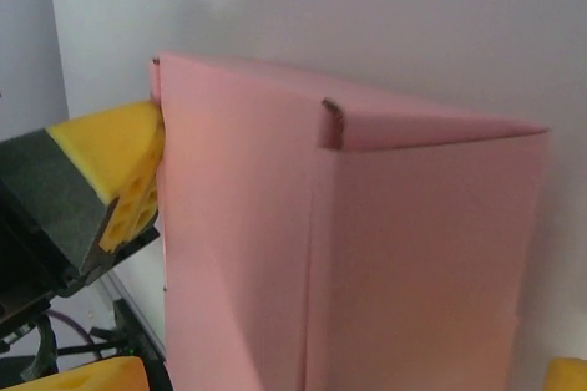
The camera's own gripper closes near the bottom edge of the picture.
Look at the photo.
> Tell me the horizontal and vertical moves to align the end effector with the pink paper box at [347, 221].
0.1 centimeters left, 3.7 centimeters up
